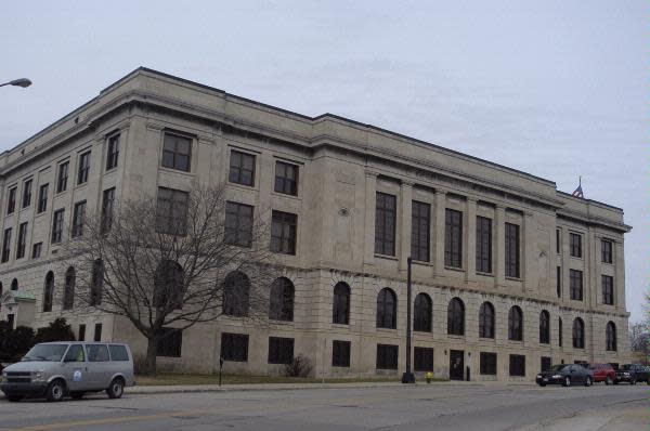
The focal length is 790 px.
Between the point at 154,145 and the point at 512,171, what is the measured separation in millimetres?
33357

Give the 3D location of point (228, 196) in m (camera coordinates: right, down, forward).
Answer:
(-6.39, -1.25, 51.75)

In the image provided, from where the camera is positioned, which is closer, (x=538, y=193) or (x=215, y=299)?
(x=215, y=299)

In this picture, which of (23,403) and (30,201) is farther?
(30,201)

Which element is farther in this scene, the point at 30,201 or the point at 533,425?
the point at 30,201

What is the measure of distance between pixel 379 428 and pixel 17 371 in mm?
12262

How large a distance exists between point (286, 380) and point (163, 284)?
9.57m

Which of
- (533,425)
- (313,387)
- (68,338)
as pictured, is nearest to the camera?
(533,425)

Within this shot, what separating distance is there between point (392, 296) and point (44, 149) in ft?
93.0

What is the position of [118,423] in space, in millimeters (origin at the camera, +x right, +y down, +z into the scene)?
(-4784, 4834, 18203)

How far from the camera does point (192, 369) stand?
4750 centimetres

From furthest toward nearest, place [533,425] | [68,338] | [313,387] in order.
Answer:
[68,338]
[313,387]
[533,425]

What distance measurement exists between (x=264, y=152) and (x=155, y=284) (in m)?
15.8

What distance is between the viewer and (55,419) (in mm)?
18781

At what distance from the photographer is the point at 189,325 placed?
4334 centimetres

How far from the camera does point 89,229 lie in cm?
4644

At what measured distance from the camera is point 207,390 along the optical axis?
33.3m

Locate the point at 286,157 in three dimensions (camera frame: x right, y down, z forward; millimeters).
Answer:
(-2713, -4089, 55406)

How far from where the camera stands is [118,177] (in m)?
48.3

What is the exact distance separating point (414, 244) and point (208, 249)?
71.0 ft

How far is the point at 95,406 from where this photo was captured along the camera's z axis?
23094 millimetres

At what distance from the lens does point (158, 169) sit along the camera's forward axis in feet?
159

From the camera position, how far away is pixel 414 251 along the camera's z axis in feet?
197
